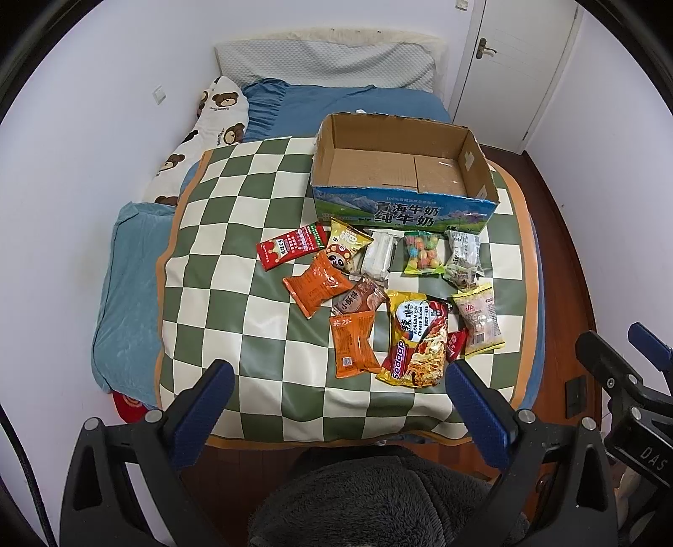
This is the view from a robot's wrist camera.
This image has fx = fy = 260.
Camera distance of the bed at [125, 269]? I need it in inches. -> approximately 28.0 in
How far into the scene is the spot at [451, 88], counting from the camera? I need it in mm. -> approximately 1380 mm
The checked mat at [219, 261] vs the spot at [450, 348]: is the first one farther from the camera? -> yep
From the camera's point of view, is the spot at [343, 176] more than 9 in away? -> yep
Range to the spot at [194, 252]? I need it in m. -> approximately 0.479 m
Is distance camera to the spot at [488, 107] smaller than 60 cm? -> nope
